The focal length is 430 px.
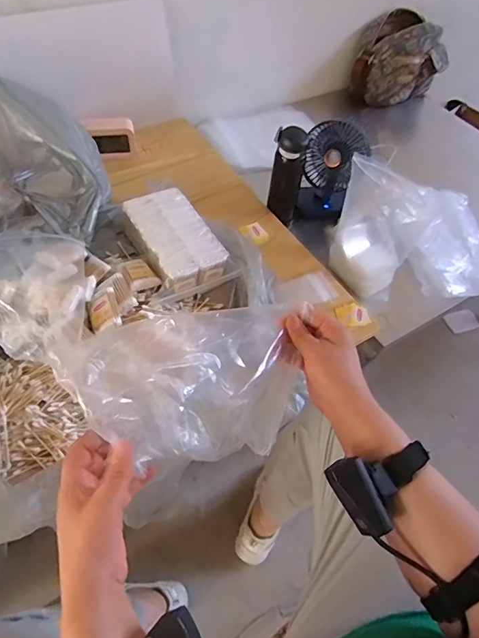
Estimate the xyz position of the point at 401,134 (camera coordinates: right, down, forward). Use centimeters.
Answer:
(60.0, -68.2, 161.1)

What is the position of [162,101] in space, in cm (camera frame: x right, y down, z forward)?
(-21.3, -59.8, 119.4)

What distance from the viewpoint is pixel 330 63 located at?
1.419 m

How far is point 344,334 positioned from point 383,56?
1210mm

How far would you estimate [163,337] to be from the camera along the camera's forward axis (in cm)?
65.5

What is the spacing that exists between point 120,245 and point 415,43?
1142mm

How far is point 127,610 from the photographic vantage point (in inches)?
13.40

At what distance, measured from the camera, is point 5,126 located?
2.631ft

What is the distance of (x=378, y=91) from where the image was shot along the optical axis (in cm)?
143.2

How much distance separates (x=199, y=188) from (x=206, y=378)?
71.0 cm

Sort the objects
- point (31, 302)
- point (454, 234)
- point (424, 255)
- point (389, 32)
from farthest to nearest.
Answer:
point (389, 32), point (454, 234), point (424, 255), point (31, 302)

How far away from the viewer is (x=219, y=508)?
109.6cm

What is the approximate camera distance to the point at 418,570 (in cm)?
38.8

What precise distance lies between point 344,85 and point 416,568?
1506 millimetres

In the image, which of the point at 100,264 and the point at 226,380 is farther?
the point at 100,264

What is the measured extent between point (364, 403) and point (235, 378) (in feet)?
0.446

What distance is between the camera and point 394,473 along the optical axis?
41.1cm

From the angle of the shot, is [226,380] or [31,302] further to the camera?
[31,302]

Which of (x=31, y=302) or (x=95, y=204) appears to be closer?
(x=31, y=302)

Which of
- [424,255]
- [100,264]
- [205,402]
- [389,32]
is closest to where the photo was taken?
[205,402]

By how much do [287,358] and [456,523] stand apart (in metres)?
0.225

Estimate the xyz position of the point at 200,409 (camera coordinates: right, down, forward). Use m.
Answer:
(-0.038, 0.090, 0.428)

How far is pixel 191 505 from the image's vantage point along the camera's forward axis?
108.2 cm
